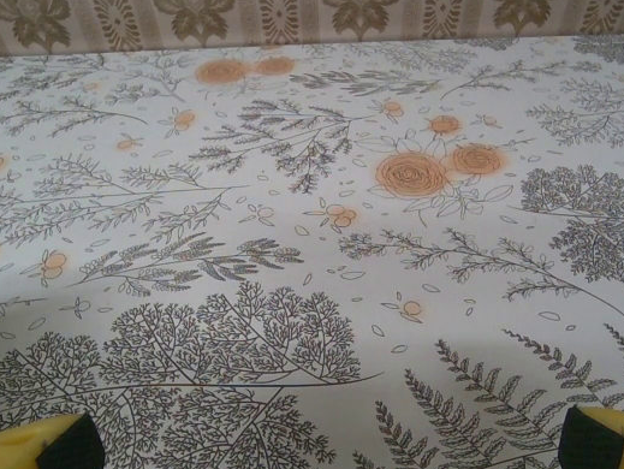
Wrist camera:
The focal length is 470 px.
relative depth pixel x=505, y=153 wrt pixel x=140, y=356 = 8.3 cm
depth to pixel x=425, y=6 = 39.6 cm
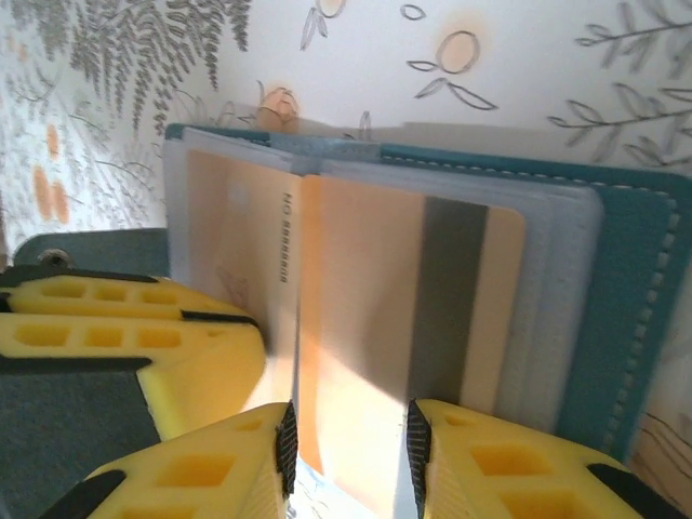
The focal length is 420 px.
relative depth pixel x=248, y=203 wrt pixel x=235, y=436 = 4.7 cm
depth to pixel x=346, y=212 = 9.7 cm
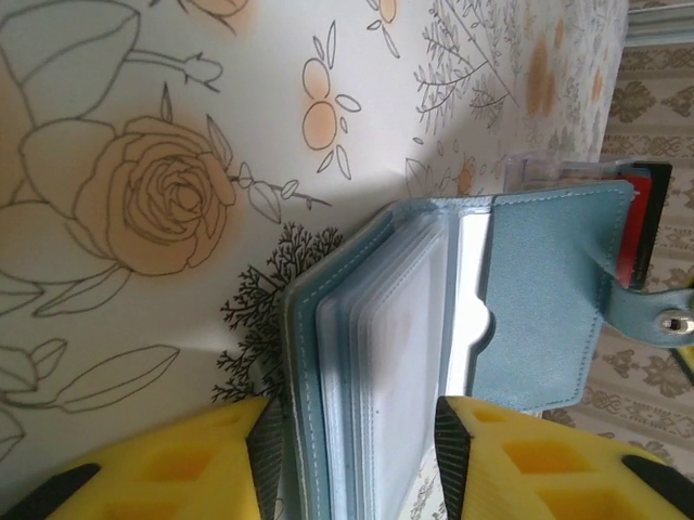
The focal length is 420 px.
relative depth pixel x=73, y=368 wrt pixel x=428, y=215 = -6.3 cm
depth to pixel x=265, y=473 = 7.9 cm
